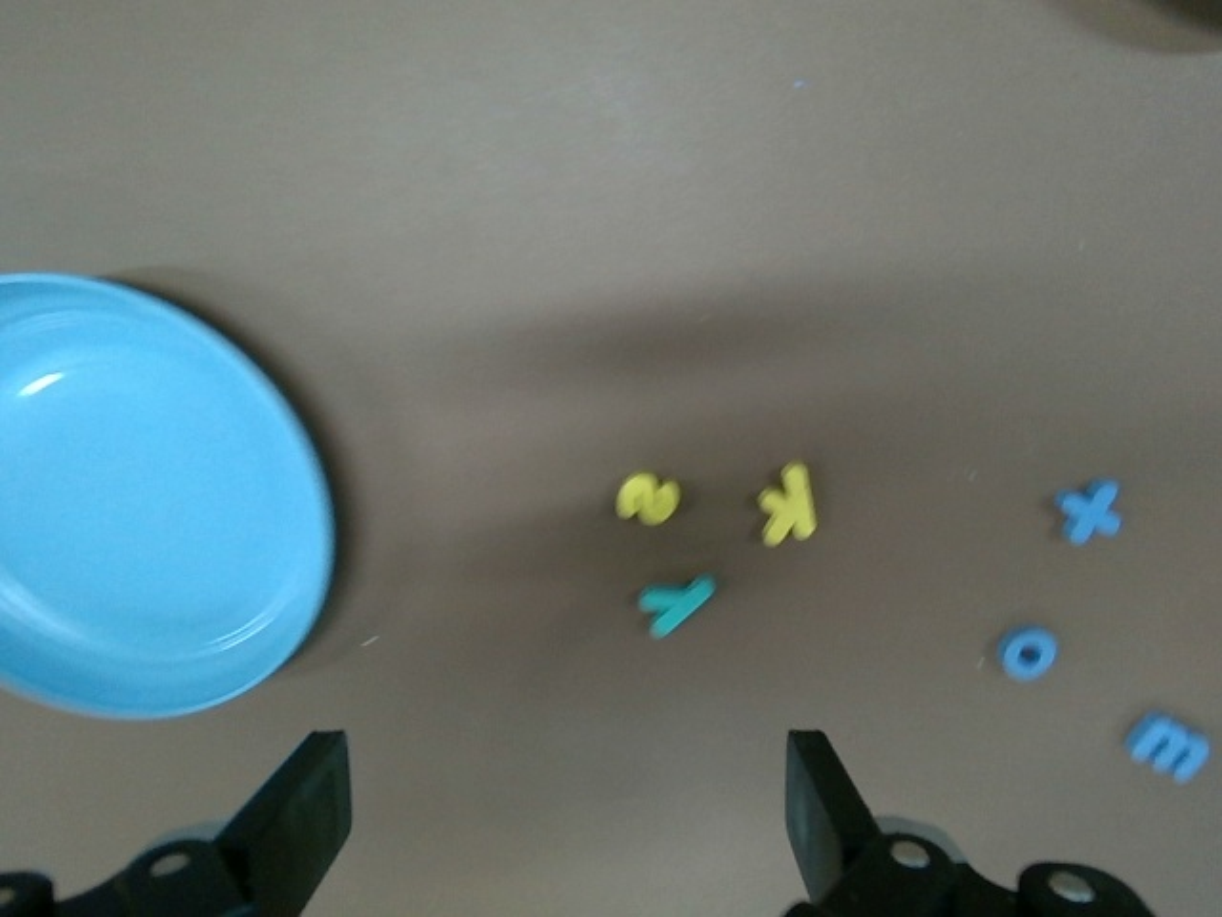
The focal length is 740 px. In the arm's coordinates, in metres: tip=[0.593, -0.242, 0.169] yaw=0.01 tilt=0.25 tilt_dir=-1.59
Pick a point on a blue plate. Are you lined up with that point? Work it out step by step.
Blue plate: at (167, 530)
Spot straight below the gripper: (595, 475)
Offset right in the picture: about -0.189 m
Offset up in the picture: about -0.017 m
Picture right, in the arm's axes = (cos(yaw), sin(yaw)) = (cos(0.01), sin(0.01)) = (1.000, 0.010)
Picture up, in the arm's axes = (-sin(yaw), cos(yaw)) = (-0.010, 1.000)
Move = offset right * picture right + offset up * picture up = -0.189 * (1.000, 0.010) + (-0.017) * (-0.010, 1.000) = (-0.189, -0.019) m
New position = tip + move = (0.593, -0.242) + (-0.189, -0.019) = (0.404, -0.261) m
Length of the move = sqrt((-0.189)^2 + (-0.019)^2) = 0.190 m
Lined up (within 0.02 m)? 0.190 >= 0.02, so no
